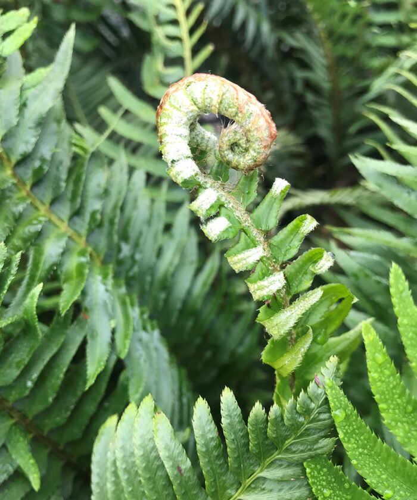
Looking at the picture, what's the actual width of the fern crozier spiral, in centimeters? Leave out the unit.
Answer: 3.9
In this picture, how far from the camera is the unfurling fiddlehead at (252, 226), in centimeters? Leave out the unit.
Answer: 22.4
At what distance from the camera does the fern crozier spiral appear, in centimeters? Leave out the unit.
Answer: 21.7
